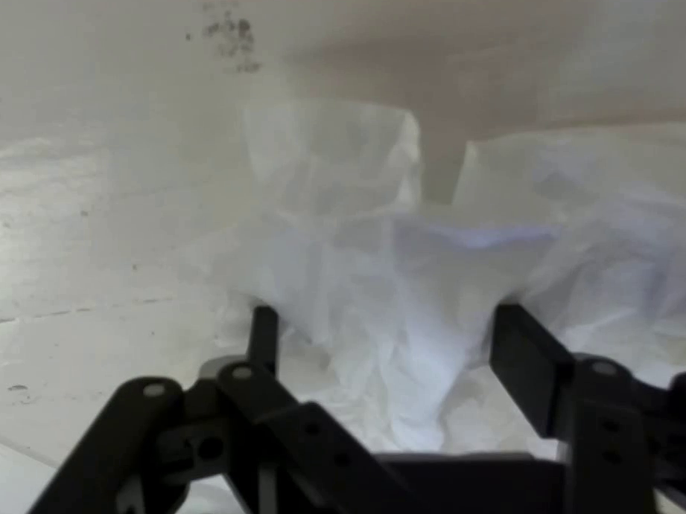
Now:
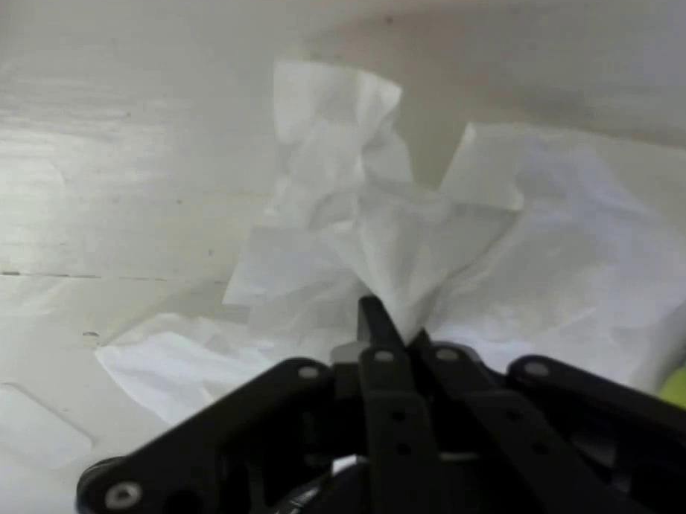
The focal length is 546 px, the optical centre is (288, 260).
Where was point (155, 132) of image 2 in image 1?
[39, 134]
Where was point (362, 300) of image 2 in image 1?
moved
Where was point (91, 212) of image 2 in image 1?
out of view
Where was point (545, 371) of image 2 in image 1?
on the gripper
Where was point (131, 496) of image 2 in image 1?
on the gripper
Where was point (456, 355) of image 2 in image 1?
on the gripper
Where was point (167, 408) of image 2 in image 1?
hidden
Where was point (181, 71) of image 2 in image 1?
[54, 55]
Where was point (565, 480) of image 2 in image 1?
on the gripper
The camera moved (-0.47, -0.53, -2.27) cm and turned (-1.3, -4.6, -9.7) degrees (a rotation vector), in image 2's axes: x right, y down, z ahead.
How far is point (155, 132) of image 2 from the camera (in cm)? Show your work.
Same point in image 1: (39, 134)
Lens distortion: small
Without the rotation = (39, 134) rotated by (1.3, 4.6, 9.7) degrees = (113, 89)
Shift in y = 89 - 132 = -43 px
Pixels from centre = 89 - 260 = -171 px
Depth = (focal length · move down - pixels from centre · move ahead) / shift = (546 · (-0.53) - (-171) · (-2.27)) / (-43) = (-289.38 - 388.17) / (-43) = -677.55 / (-43) = 15.8 cm
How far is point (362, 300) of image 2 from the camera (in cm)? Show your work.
Same point in image 1: it moved, so can't triangulate
Depth by eye ≈ 16.7 cm
